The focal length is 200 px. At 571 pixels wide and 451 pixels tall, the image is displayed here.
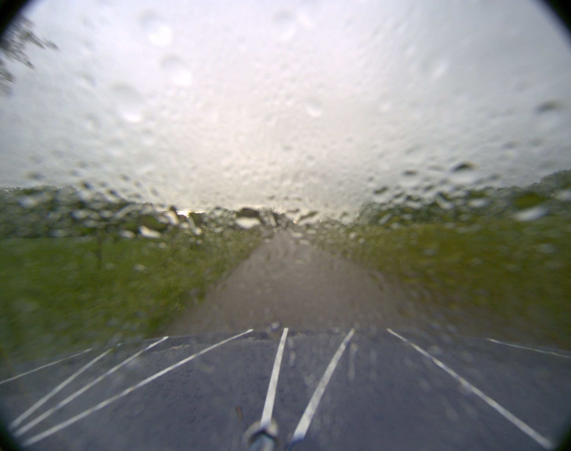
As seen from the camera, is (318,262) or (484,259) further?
(318,262)

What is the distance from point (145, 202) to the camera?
47829 millimetres

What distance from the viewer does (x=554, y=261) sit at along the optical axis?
3406mm

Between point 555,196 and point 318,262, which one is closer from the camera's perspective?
point 318,262

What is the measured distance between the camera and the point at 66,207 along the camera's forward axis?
142ft

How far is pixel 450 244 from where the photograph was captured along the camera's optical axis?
5.26 metres

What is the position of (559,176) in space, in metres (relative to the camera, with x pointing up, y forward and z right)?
(16.32, 64.61, 87.95)

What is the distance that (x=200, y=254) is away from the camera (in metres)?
9.62

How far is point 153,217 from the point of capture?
4870 cm

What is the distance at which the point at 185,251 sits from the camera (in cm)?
824

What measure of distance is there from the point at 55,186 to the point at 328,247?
2733 inches

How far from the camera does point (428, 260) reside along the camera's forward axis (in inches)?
206

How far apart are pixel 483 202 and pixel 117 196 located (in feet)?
377

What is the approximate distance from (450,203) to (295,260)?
9339 cm

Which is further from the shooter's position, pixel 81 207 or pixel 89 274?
pixel 81 207

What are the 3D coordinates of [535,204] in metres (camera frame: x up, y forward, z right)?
(8.39, 72.22, 89.71)

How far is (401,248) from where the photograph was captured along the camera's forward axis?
739 cm

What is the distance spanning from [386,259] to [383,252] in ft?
1.11

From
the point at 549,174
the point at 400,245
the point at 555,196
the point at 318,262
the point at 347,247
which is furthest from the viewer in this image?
the point at 549,174

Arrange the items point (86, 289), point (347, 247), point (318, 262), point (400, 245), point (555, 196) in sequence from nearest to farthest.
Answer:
point (86, 289), point (400, 245), point (318, 262), point (347, 247), point (555, 196)

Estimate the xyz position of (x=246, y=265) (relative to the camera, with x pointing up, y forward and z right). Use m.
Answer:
(-1.74, 9.32, -1.87)

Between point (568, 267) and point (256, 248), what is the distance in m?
14.0

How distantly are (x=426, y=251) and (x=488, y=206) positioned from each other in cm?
9300
